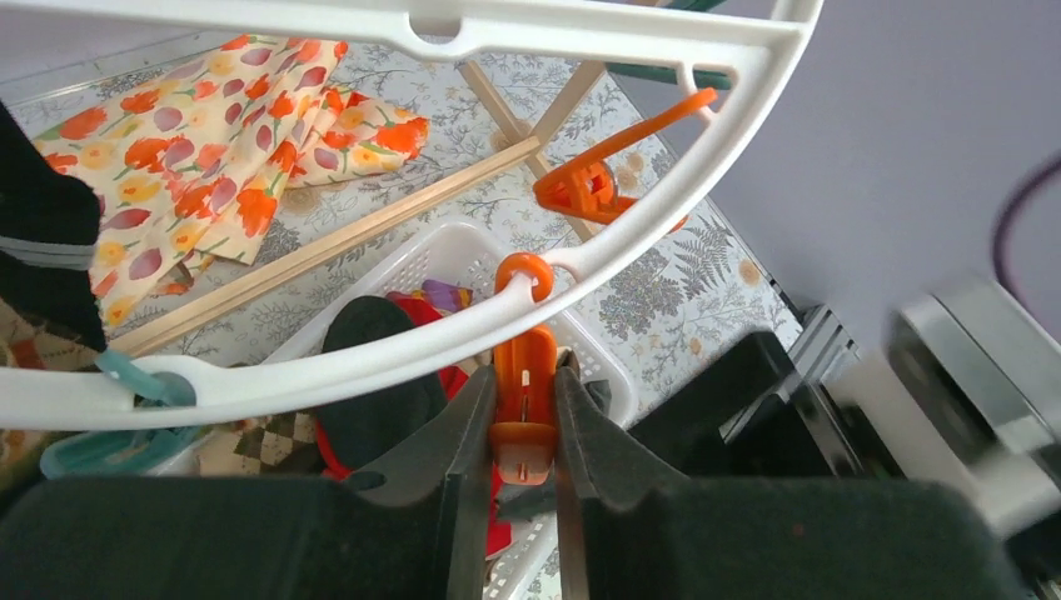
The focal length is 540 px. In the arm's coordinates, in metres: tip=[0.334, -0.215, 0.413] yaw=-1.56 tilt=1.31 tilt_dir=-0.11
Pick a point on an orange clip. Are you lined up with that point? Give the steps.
Orange clip: at (523, 419)
Where the gripper would land, going straight down: (343, 484)
Offset right in the image ≈ -0.008 m (as if seen from straight overhead; perspective puts the point's pixel right of the landing spot)
Offset up in the image ≈ -0.017 m (as if seen from straight overhead; perspective puts the point's pixel above the landing spot)
Image right, in the arm's axes = (cos(yaw), sin(yaw)) = (cos(-1.56), sin(-1.56)) = (0.011, -1.000)
Image up, in the arm's axes = (-sin(yaw), cos(yaw)) = (1.000, 0.011)
Move = offset right × image right + offset up × image up = -0.008 × (0.011, -1.000) + (-0.017) × (1.000, 0.011) = (-0.017, 0.008) m
New position = tip + move = (0.334, -0.215) + (-0.017, 0.008) = (0.317, -0.207) m
Distance to move = √((-0.017)² + 0.008²) = 0.019 m
Lined up (within 0.02 m)? 0.019 < 0.02, so yes
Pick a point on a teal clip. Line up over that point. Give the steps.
Teal clip: at (126, 376)
Where the gripper would land, going straight down: (343, 484)
Offset right in the image ≈ -0.086 m
Offset up in the image ≈ -0.016 m (as if seen from straight overhead; perspective puts the point's pixel above the landing spot)
Image right, in the arm's axes = (cos(yaw), sin(yaw)) = (cos(-1.56), sin(-1.56)) = (0.011, -1.000)
Image up, in the arm's axes = (-sin(yaw), cos(yaw)) = (1.000, 0.011)
Move = offset right × image right + offset up × image up = -0.086 × (0.011, -1.000) + (-0.016) × (1.000, 0.011) = (-0.017, 0.086) m
New position = tip + move = (0.334, -0.215) + (-0.017, 0.086) = (0.317, -0.129) m
Distance to move = √((-0.017)² + 0.086²) = 0.088 m
Lined up already (within 0.02 m)? 0.088 ≥ 0.02, so no
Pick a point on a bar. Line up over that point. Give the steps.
Bar: at (338, 244)
Where the gripper would land, going straight down: (343, 484)
Offset right in the image ≈ -0.039 m
Offset up in the image ≈ 0.222 m
Image right, in the arm's axes = (cos(yaw), sin(yaw)) = (cos(-1.56), sin(-1.56)) = (0.011, -1.000)
Image up, in the arm's axes = (-sin(yaw), cos(yaw)) = (1.000, 0.011)
Move = offset right × image right + offset up × image up = -0.039 × (0.011, -1.000) + 0.222 × (1.000, 0.011) = (0.222, 0.041) m
New position = tip + move = (0.334, -0.215) + (0.222, 0.041) = (0.556, -0.174) m
Distance to move = √(0.222² + 0.041²) = 0.226 m
Lined up already (within 0.02 m)? 0.226 ≥ 0.02, so no
